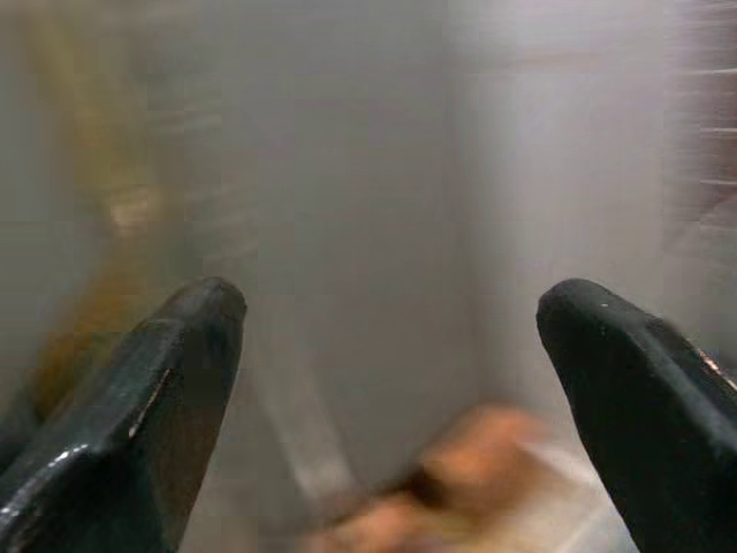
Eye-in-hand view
camera to point (644, 445) distance pls
Answer: 7.0 cm
What's the length of the vector from point (646, 364) to point (654, 346)?
Answer: 0.3 cm
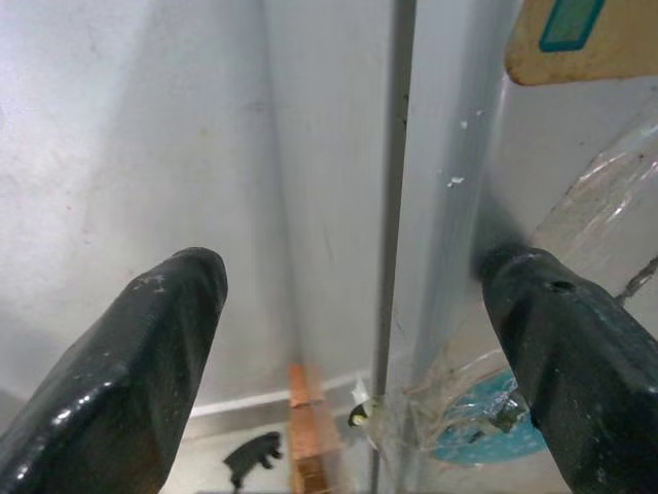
camera to point (476, 285) distance pls
Answer: 10.4 cm
What's the length of the vector from point (474, 272) to point (593, 317)?
Answer: 3.4 cm
